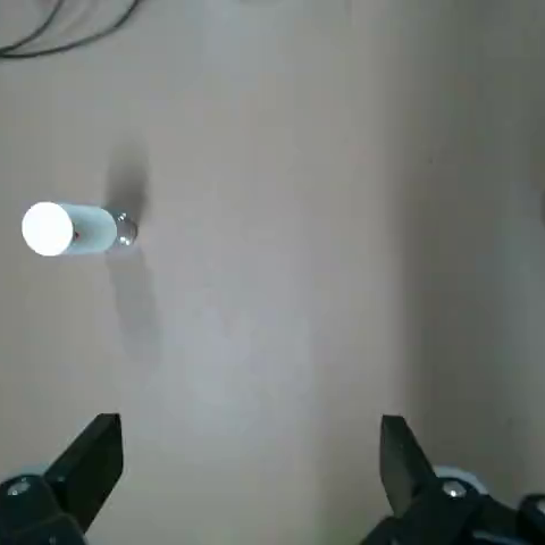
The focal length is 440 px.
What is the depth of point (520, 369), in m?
0.634
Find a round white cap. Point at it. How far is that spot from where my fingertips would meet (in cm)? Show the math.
Where the fingertips would meet: at (254, 421), depth: about 15.6 cm
Round white cap: at (47, 227), depth: about 48.2 cm
Ahead = object depth - fingertip depth = 48.2 - 15.6 = 32.6 cm
Right of the fingertips: about -24.6 cm
Down from the fingertips: about -10.7 cm
Straight-line distance = sqrt(ahead^2 + right^2 + down^2) = sqrt(32.6^2 + (-24.6)^2 + (-10.7)^2) = 42.2 cm
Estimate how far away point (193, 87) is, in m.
0.629
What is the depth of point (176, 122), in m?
0.636
